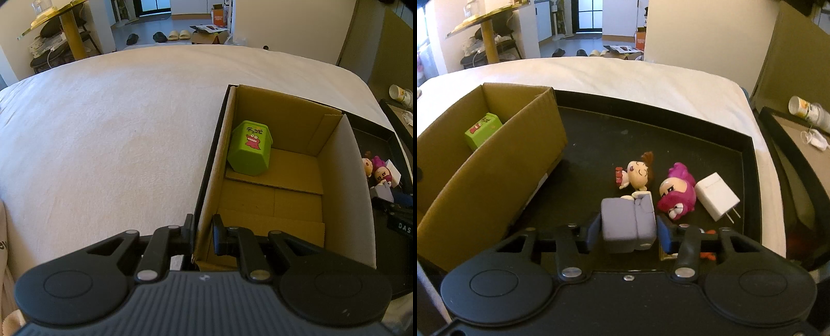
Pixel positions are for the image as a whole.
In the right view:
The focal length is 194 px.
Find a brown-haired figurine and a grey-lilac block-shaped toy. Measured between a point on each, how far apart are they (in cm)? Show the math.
Brown-haired figurine: pixel (636, 173), depth ≈ 19.7 cm
Grey-lilac block-shaped toy: pixel (627, 223), depth ≈ 12.8 cm
Difference in the image plane ≈ 3.4 cm
Depth difference = 19.7 - 12.8 = 6.9 cm
Distance = √(difference in the image plane² + depth difference²) = √(3.4² + 6.9²) = 7.7 cm
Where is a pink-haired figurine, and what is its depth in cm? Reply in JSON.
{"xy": [676, 194], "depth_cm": 17.7}
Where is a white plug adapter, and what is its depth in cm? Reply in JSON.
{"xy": [716, 194], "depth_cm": 19.4}
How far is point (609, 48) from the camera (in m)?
1.247
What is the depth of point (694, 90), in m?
0.371
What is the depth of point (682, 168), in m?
0.211
